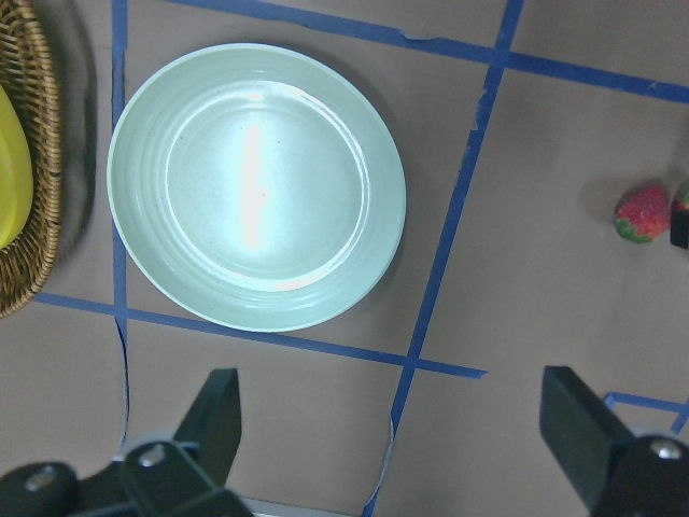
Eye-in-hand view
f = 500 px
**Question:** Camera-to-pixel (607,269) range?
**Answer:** About 37.4 cm from the camera.

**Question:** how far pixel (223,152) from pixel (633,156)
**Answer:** About 27.7 cm.

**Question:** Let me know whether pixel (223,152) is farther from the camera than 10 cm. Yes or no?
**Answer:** yes

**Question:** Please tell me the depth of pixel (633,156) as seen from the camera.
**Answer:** About 33.8 cm.

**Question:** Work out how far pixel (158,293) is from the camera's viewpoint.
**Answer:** That's 39.6 cm.

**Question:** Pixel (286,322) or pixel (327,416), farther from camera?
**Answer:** I think pixel (327,416).

